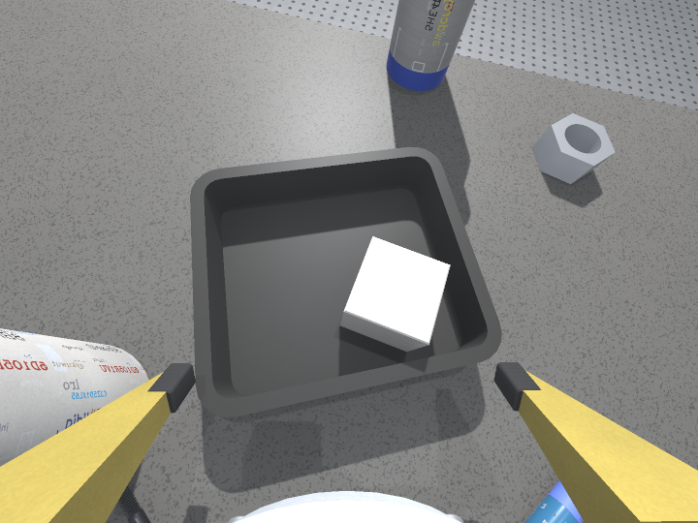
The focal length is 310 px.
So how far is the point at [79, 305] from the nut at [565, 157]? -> 30.2 centimeters
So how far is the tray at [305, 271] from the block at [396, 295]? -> 6.2 centimeters
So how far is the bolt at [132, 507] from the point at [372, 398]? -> 11.2 centimeters
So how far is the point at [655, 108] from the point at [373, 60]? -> 23.4 centimeters
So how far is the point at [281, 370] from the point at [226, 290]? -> 5.3 centimeters
